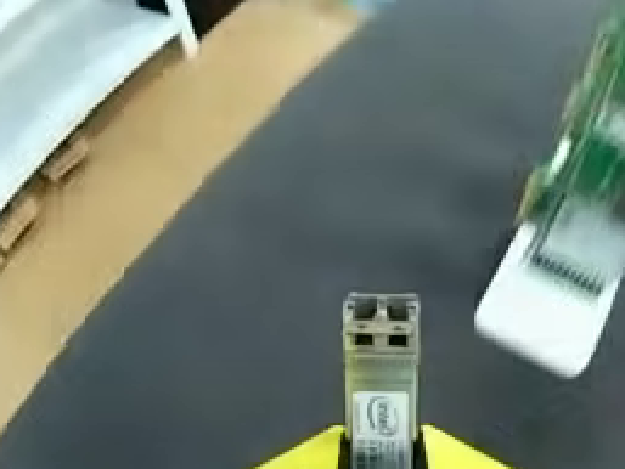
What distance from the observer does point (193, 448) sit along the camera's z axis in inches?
11.37

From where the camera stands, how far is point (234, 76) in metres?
1.573

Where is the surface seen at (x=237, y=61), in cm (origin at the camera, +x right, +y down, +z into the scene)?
(-25.9, -56.7, 161.6)

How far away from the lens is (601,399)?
26.8 centimetres

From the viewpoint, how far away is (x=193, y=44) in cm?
165.4

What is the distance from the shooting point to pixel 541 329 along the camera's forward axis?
29.6 centimetres

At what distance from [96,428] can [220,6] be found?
1.730 m

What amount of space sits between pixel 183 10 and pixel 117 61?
28.0 centimetres

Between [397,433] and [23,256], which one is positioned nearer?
[397,433]

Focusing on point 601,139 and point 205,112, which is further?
point 205,112

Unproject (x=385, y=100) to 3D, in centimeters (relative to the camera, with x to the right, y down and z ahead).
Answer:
(6.0, -11.3, 41.7)

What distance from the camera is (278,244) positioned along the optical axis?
0.357m

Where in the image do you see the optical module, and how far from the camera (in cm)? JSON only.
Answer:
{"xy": [380, 419], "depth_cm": 10.4}

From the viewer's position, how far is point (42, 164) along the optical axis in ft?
4.616

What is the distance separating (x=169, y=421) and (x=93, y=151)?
4.474 ft

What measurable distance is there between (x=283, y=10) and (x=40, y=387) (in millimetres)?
1714

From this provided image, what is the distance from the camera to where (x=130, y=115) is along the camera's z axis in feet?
5.054

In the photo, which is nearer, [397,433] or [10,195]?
[397,433]
